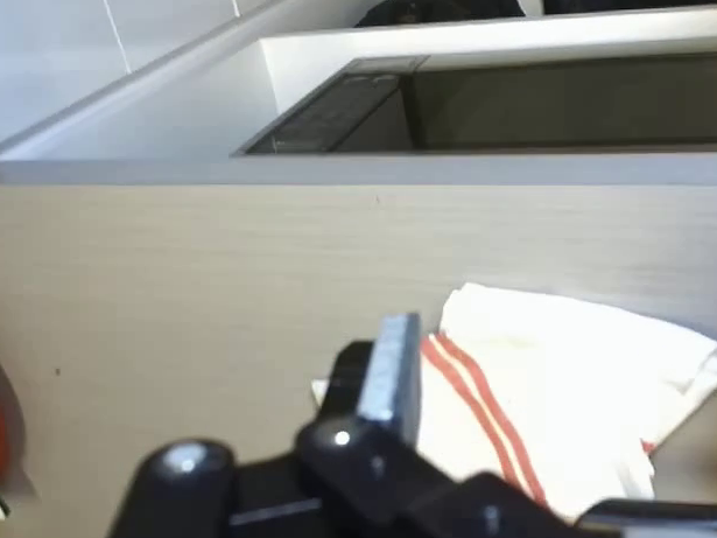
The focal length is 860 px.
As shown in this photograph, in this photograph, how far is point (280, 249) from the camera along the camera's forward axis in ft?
1.668

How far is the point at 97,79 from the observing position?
0.707m

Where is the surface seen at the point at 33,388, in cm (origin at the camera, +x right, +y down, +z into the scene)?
(-23.6, 8.8, 68.1)

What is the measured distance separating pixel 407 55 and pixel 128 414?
1.342 feet

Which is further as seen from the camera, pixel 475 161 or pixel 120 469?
pixel 120 469

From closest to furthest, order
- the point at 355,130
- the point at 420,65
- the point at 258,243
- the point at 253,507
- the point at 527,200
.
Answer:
the point at 253,507, the point at 527,200, the point at 258,243, the point at 355,130, the point at 420,65

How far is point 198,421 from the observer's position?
24.51 inches

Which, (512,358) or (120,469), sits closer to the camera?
(512,358)

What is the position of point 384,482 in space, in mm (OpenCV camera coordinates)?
(3, 26, 106)

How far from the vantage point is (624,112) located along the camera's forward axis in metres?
0.587

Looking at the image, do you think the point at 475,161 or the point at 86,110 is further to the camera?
the point at 86,110

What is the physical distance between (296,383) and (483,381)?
0.136 metres

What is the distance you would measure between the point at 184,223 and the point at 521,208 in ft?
0.685

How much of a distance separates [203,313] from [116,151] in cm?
20.1

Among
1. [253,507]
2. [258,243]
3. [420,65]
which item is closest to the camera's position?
[253,507]

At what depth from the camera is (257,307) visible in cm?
54.2

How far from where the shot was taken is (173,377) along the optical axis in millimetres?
609

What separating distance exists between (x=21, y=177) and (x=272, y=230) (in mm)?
178

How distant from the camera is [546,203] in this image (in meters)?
0.422

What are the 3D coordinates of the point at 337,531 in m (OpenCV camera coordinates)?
(-0.002, 0.034, 0.115)

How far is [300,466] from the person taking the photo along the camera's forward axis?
115mm

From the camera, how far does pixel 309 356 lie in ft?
1.787

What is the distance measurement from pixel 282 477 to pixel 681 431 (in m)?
0.403
